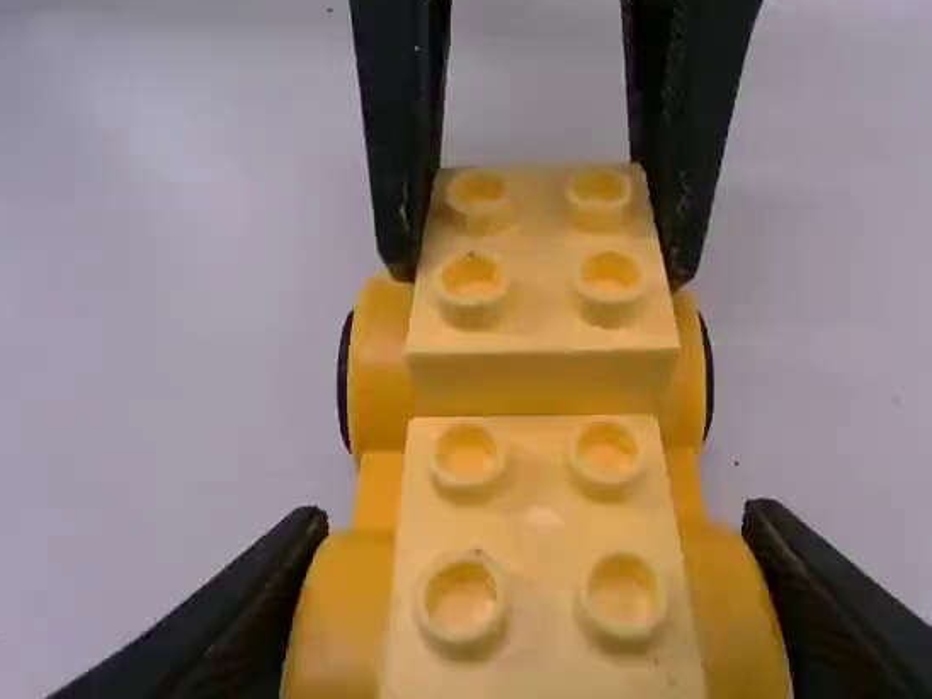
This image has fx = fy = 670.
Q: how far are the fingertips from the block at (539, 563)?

2.5 cm.

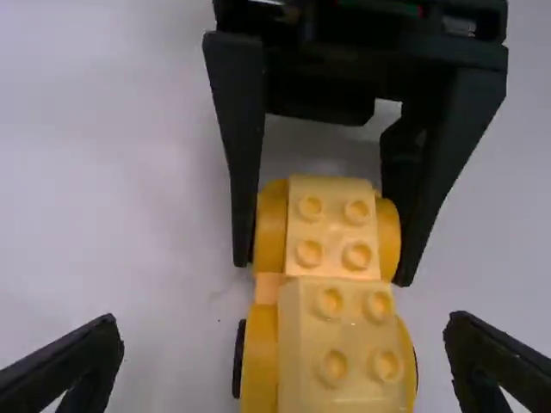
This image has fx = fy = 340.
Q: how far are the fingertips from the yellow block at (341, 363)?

1.9 cm.

